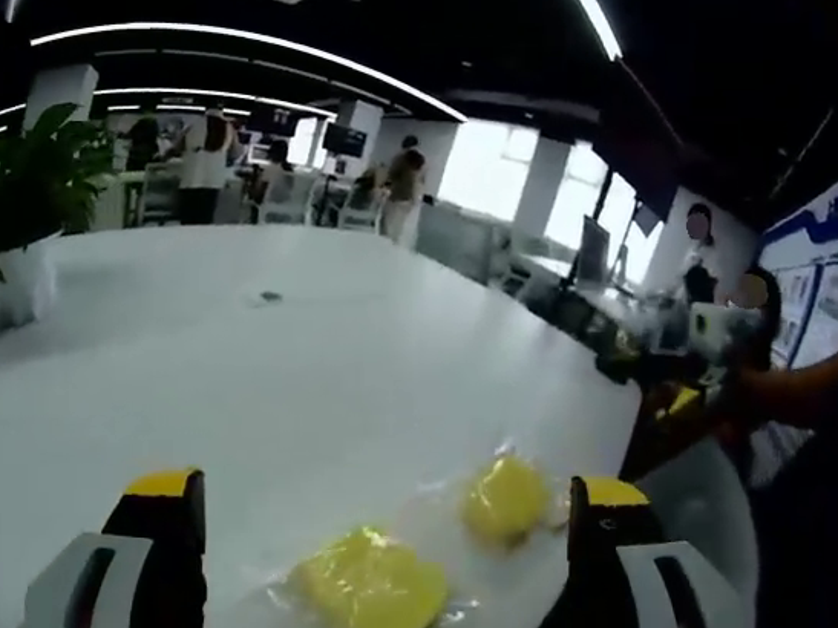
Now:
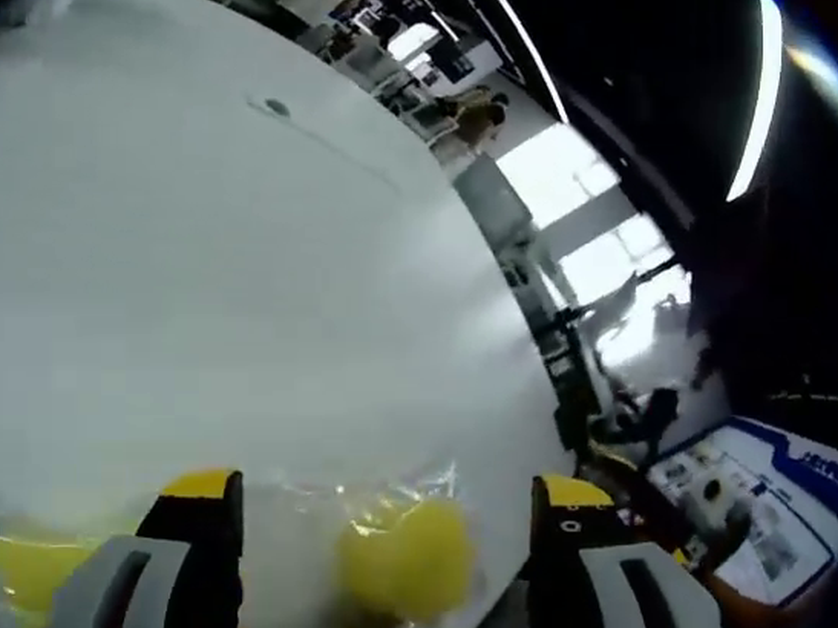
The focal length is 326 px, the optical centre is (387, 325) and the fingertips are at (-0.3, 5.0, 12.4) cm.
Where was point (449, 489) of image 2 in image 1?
[516, 450]
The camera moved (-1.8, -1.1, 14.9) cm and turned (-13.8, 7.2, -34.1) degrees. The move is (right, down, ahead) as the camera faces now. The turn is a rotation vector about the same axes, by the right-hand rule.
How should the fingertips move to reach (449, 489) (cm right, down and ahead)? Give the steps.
In image 1: (516, 450)
Lens distortion: too large to triangulate
Depth ≈ 24.3 cm
Right of the camera ≈ 5.2 cm
Down from the camera ≈ 13.6 cm
Offset = (right, down, depth) - fingertips = (5.2, 13.6, 24.3) - (-0.3, 5.0, 12.4) = (5.5, 8.6, 11.9) cm
Is that point where the fingertips would close? no
